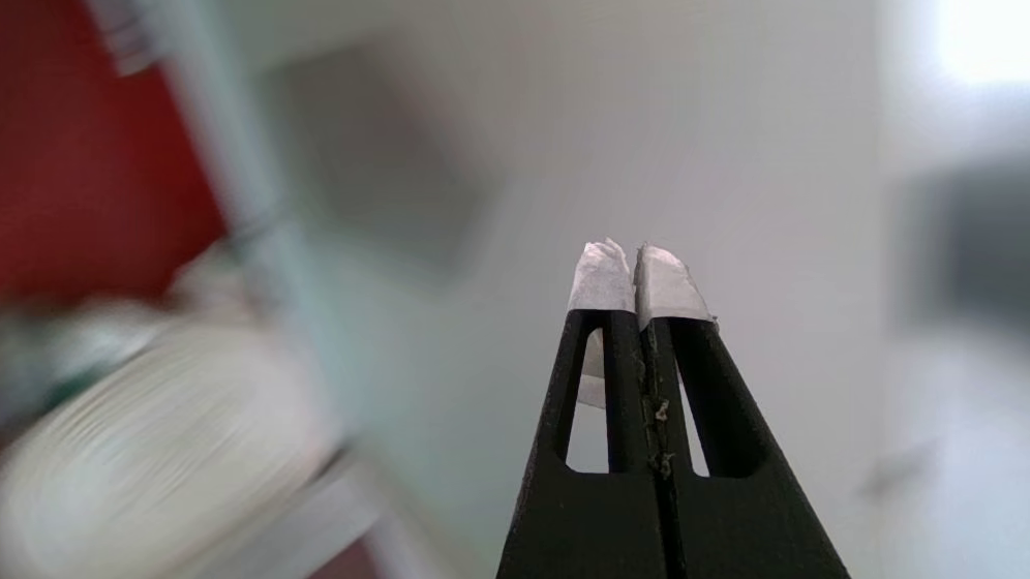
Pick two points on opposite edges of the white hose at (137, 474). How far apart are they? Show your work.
Actual size ≈ 17.4 cm
Opposite edges: (82, 394), (193, 556)
Size in the image = √((193 − 82)² + (556 − 394)²) = 196 px
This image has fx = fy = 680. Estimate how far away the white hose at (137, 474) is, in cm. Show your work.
Depth = focal length × actual size ÷ size in the image = 680 × 17.4 ÷ 196 = 60.4 cm
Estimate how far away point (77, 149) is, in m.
0.602
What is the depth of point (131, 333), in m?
0.577
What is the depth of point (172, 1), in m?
0.497
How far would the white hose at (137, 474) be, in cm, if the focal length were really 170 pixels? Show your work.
Depth = focal length × actual size ÷ size in the image = 170 × 17.4 ÷ 196 = 15.1 cm
